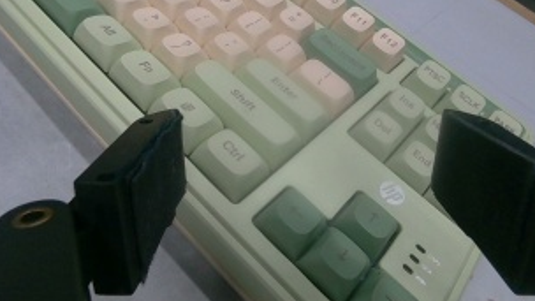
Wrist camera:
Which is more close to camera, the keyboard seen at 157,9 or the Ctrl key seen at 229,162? the Ctrl key
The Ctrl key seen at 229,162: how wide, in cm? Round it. 2 cm
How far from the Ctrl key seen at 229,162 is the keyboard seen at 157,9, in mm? 80 mm
